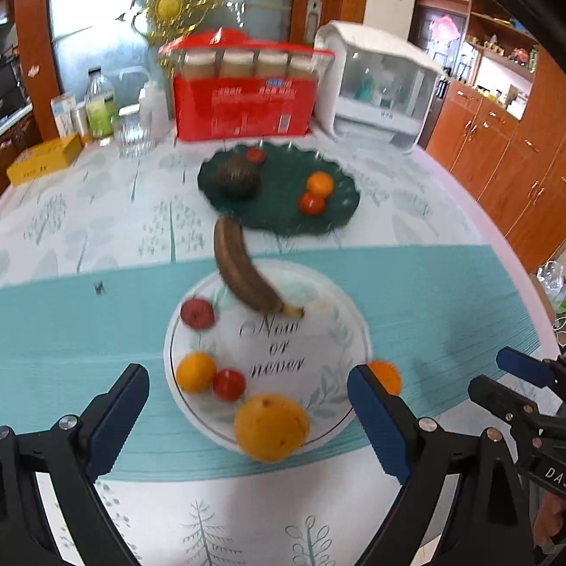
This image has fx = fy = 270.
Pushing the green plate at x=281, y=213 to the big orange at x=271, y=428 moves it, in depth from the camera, closer
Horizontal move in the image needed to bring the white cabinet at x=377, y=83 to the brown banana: left.
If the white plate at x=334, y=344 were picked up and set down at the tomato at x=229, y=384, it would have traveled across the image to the left.
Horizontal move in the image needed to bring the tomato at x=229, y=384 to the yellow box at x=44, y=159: left.
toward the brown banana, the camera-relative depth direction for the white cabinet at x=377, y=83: closer
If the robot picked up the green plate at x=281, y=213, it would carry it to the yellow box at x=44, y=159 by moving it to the left in the frame.
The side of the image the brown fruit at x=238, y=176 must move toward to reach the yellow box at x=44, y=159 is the left.
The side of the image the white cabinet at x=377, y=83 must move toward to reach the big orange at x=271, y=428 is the left.
